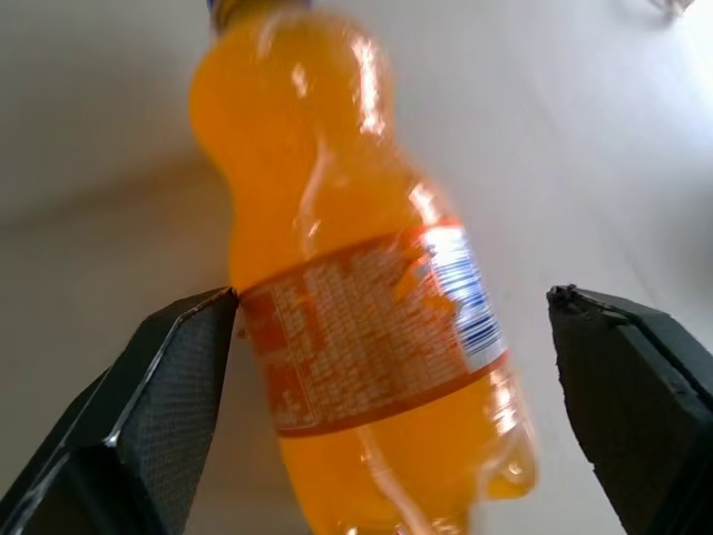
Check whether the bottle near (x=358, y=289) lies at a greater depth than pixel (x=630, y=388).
Yes.

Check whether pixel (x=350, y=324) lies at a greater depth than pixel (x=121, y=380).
Yes.

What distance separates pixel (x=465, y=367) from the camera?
Around 84 millimetres.

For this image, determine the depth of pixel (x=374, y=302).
Around 88 millimetres.

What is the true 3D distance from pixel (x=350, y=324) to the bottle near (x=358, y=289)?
Around 9 millimetres.

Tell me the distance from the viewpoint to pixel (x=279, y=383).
Around 83 millimetres.

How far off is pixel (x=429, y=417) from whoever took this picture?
Around 85 millimetres.

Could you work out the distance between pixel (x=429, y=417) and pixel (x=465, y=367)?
Around 12 millimetres.

